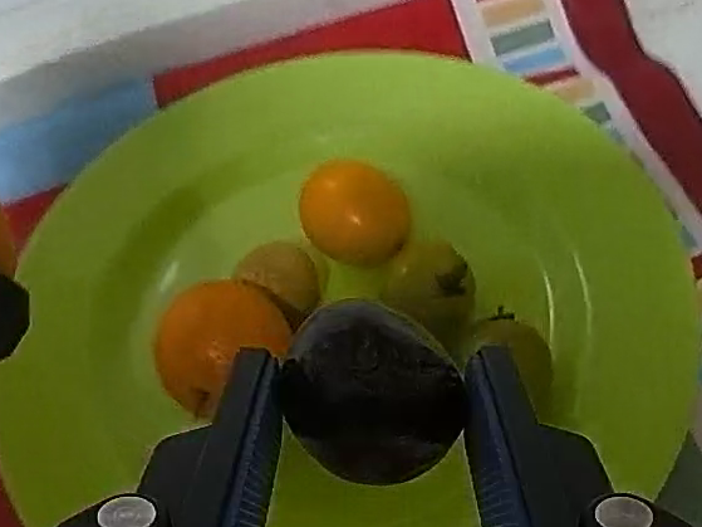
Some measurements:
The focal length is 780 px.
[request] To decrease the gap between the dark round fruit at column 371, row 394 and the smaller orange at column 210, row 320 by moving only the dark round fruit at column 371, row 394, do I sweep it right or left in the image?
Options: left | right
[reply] left
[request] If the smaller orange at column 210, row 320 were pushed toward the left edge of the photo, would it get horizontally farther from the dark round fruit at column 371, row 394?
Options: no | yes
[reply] yes
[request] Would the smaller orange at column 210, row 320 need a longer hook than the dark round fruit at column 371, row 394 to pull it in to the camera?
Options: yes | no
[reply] yes
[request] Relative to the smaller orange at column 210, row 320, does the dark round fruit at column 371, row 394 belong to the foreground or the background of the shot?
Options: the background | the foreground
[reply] the foreground
